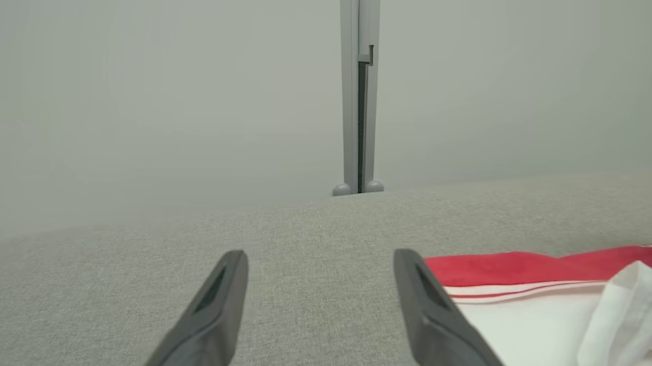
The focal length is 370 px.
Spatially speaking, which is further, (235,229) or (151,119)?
(151,119)

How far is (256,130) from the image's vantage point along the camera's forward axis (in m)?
0.722

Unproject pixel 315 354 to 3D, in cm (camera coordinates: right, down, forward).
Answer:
(-0.6, 10.4, 21.1)

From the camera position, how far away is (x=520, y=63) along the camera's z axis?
735 millimetres

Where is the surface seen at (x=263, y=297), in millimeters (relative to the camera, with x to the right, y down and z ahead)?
(-46, 84, 262)

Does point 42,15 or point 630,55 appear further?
point 630,55

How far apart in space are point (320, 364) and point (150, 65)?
618 millimetres

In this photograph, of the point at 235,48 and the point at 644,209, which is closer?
the point at 644,209

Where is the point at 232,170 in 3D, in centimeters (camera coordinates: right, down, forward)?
(-18.5, -2.3, 74.4)

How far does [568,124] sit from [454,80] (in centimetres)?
28.4

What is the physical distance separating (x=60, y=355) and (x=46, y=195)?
606 millimetres

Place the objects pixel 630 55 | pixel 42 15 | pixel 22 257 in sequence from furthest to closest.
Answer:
pixel 630 55, pixel 42 15, pixel 22 257

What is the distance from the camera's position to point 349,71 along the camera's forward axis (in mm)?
712

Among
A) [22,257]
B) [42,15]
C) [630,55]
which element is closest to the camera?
[22,257]

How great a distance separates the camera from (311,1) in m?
0.660

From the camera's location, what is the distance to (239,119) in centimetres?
71.1

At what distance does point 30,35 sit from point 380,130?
0.616 m

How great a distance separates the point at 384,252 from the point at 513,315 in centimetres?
11.4

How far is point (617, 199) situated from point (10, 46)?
0.884 metres

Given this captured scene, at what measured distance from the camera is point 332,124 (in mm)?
742

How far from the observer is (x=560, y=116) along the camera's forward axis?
2.571 ft

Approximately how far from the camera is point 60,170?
688 millimetres

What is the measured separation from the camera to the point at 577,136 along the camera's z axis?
0.805m
